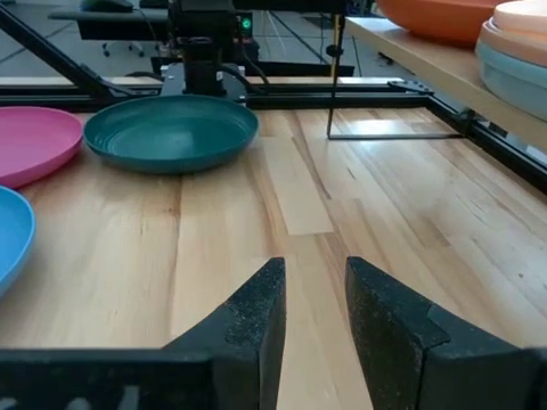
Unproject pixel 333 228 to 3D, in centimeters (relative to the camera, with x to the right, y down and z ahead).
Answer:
(5.4, 2.1, 32.8)

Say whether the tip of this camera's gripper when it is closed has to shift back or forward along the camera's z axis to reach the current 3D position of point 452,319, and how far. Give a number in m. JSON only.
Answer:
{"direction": "back", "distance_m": 0.041}

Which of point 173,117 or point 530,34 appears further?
point 173,117

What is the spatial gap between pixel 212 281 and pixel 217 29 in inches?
14.69

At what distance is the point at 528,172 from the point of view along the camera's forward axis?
1.333ft

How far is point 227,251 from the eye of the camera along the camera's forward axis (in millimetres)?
299

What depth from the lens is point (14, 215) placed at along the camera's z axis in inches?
11.43

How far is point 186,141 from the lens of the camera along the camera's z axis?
45.9cm

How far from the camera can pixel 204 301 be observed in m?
0.257

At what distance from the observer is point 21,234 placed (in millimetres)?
278

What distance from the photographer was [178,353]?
0.118ft

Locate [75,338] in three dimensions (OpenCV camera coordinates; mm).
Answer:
(-122, 83, 230)

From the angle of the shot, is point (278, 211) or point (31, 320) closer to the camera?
point (31, 320)

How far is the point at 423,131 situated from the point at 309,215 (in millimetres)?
274

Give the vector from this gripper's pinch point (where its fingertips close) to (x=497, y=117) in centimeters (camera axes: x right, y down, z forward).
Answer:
(9.7, -6.2, 7.0)

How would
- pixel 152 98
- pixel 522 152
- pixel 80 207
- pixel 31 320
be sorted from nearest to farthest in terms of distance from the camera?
pixel 31 320
pixel 80 207
pixel 522 152
pixel 152 98

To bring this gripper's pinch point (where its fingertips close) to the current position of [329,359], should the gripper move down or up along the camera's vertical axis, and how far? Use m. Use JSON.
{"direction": "down", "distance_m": 0.074}

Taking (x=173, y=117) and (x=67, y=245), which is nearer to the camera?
(x=67, y=245)

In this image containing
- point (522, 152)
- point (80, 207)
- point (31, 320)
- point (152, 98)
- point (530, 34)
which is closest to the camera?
point (530, 34)

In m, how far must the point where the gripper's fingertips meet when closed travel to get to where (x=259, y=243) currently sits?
0.202

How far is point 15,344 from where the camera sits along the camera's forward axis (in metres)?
0.226

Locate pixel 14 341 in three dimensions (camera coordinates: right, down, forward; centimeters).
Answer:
(-15.8, 8.3, 22.8)

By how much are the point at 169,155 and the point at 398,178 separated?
0.854 feet

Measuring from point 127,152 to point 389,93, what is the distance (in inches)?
16.17

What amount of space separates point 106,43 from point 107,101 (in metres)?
0.628

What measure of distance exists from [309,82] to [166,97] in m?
0.270

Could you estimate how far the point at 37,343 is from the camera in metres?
0.227
